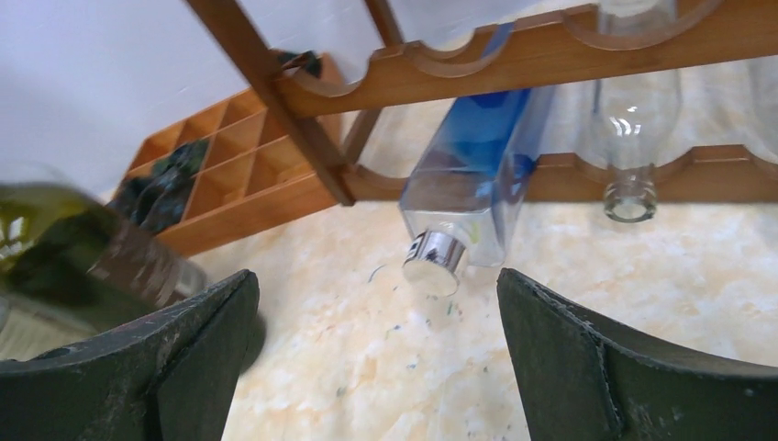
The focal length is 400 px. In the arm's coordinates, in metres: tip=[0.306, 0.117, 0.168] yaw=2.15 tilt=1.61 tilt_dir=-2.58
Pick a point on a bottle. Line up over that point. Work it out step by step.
Bottle: pixel (90, 273)
Spot straight below the gripper: (480, 405)
Gap right in the image ≈ -0.186 m
Gap up in the image ≈ 0.051 m
Image right, in the arm's axes = (cos(yaw), sin(yaw)) = (cos(2.15), sin(2.15)) = (-0.547, 0.837)
Image up, in the arm's axes = (-sin(yaw), cos(yaw)) = (-0.837, -0.547)
Move = gap right · image right + gap up · image up = -0.186 · (-0.547, 0.837) + 0.051 · (-0.837, -0.547) = (0.059, -0.184) m
Goal = tip + move = (0.306, 0.117) + (0.059, -0.184) = (0.365, -0.067) m
Distance to move = √(0.059² + (-0.184)²) = 0.193 m
Lined up to begin with (within 0.02 m)? 0.193 ≥ 0.02, so no
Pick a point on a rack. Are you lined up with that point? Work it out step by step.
Rack: pixel (555, 52)
Spot straight below the gripper: (480, 405)
Gap right in the image ≈ 0.099 m
Gap up in the image ≈ 0.130 m
Image right, in the arm's axes = (cos(yaw), sin(yaw)) = (cos(2.15), sin(2.15)) = (-0.547, 0.837)
Image up, in the arm's axes = (-sin(yaw), cos(yaw)) = (-0.837, -0.547)
Move = gap right · image right + gap up · image up = 0.099 · (-0.547, 0.837) + 0.130 · (-0.837, -0.547) = (-0.163, 0.012) m
Goal = tip + move = (0.306, 0.117) + (-0.163, 0.012) = (0.143, 0.129) m
Distance to move = √((-0.163)² + 0.012²) = 0.163 m
Lined up (within 0.02 m)? 0.163 ≥ 0.02, so no
